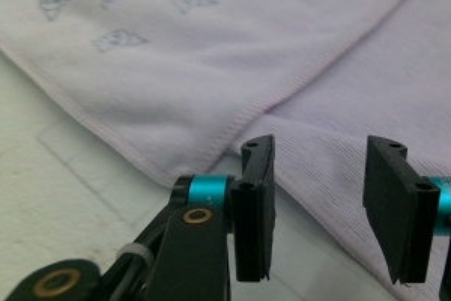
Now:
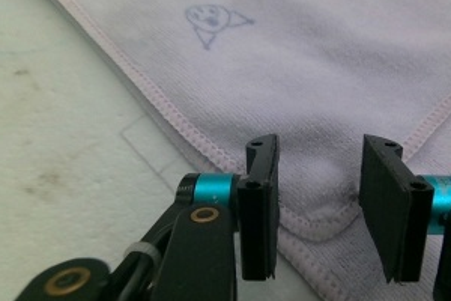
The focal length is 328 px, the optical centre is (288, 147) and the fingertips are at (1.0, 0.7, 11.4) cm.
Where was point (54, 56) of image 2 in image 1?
out of view
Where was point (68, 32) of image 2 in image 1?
out of view
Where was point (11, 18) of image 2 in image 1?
out of view
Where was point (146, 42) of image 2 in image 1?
[64, 66]
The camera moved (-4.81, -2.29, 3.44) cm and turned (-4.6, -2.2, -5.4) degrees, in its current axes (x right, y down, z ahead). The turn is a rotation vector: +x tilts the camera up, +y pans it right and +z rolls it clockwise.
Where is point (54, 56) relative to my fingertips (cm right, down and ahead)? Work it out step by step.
In image 1: out of view, so can't triangulate
Depth ≈ 13.8 cm
Right of the camera ≈ -10.0 cm
Down from the camera ≈ -3.9 cm
Offset = (right, down, depth) - fingertips = (-10.0, -3.9, 13.8) - (1.0, 0.7, 11.4) = (-11.0, -4.6, 2.4) cm
If I closed now, would that point be between the fingertips? no
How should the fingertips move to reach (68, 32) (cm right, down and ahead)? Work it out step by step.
In image 1: out of view, so can't triangulate
Depth ≈ 14.4 cm
Right of the camera ≈ -9.8 cm
Down from the camera ≈ -5.1 cm
Offset = (right, down, depth) - fingertips = (-9.8, -5.1, 14.4) - (1.0, 0.7, 11.4) = (-10.8, -5.8, 3.0) cm
If I closed now, would that point be between the fingertips? no
